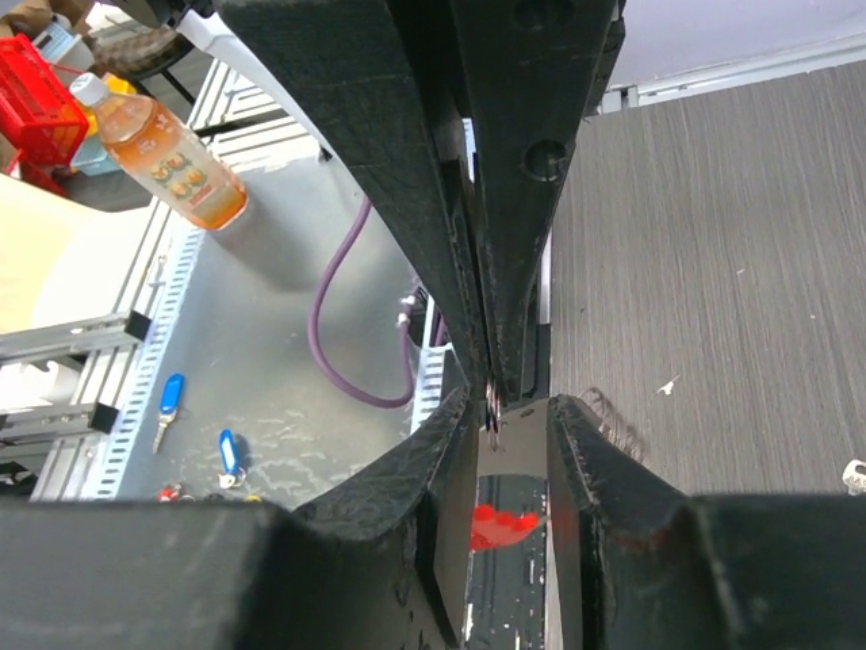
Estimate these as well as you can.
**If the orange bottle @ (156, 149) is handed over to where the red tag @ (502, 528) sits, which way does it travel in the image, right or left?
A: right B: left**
A

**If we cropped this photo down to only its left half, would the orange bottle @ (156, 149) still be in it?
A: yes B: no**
A

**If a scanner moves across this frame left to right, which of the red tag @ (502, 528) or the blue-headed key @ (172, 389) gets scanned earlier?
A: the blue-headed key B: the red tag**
A

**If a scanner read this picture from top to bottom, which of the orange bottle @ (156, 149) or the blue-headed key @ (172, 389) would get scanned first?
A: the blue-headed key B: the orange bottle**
B

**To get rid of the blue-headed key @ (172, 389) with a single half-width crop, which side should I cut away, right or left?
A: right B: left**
B

